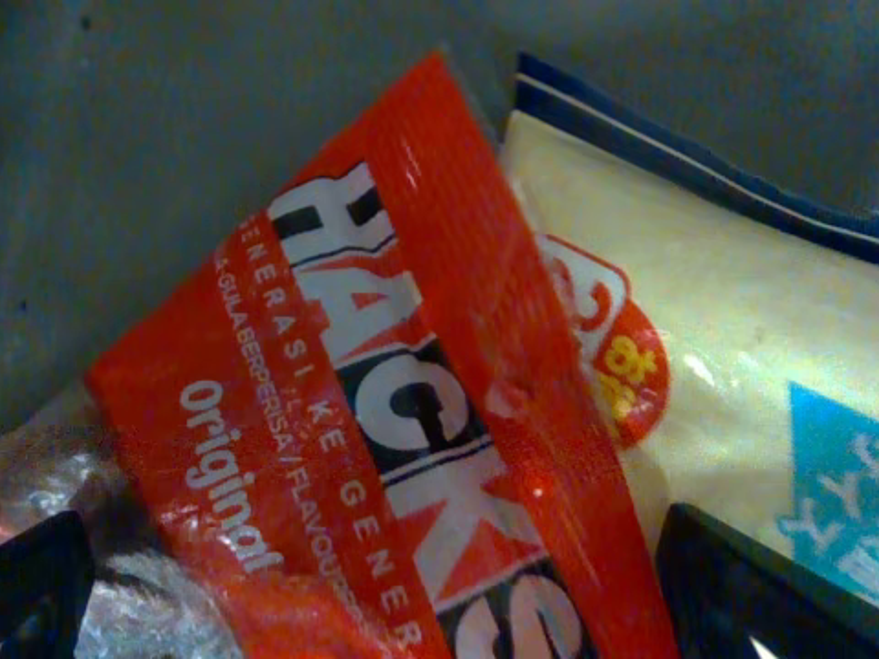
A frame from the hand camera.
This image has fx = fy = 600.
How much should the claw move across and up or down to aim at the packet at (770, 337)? 5.9 cm to the right, 3.3 cm up
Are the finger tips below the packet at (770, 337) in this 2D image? yes
